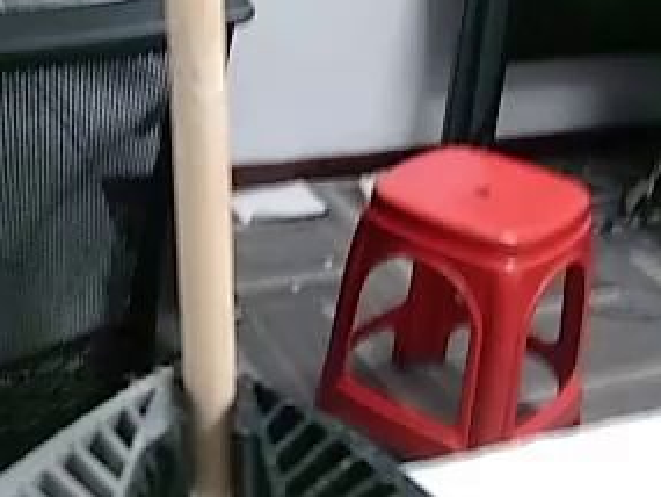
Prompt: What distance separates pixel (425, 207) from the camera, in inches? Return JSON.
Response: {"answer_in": 53.0}

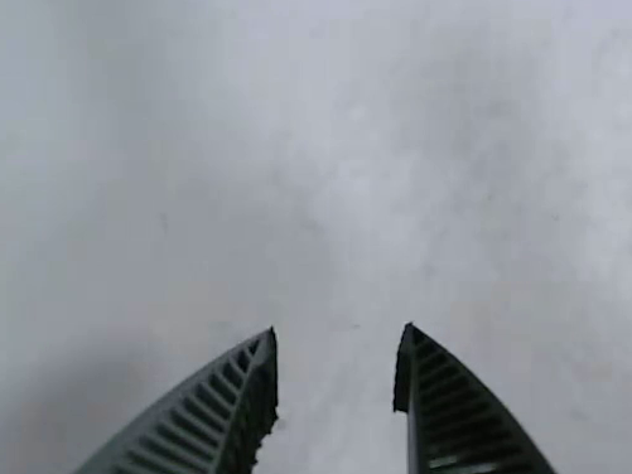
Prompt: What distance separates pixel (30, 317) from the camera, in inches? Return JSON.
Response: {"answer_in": 6.2}

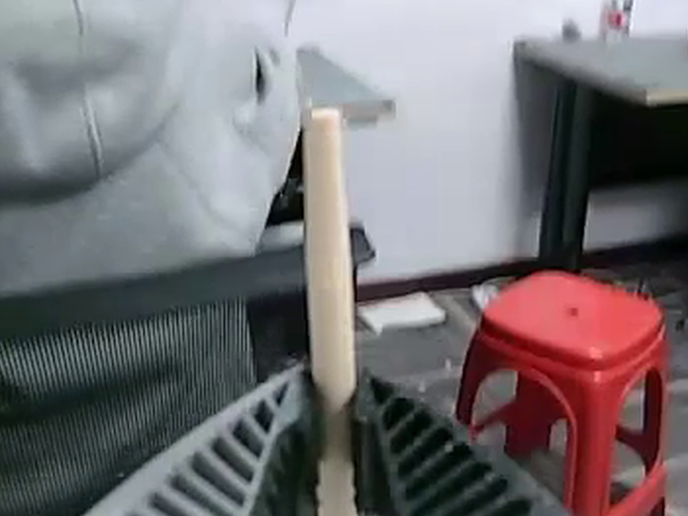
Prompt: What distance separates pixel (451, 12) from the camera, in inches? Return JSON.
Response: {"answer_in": 84.1}

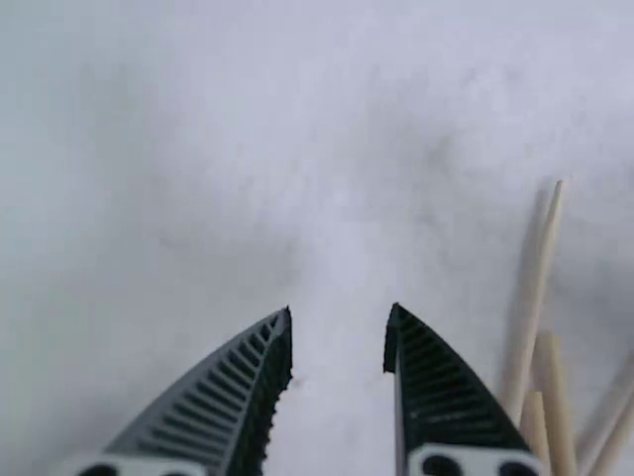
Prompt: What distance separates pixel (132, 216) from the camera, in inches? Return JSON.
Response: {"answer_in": 7.0}

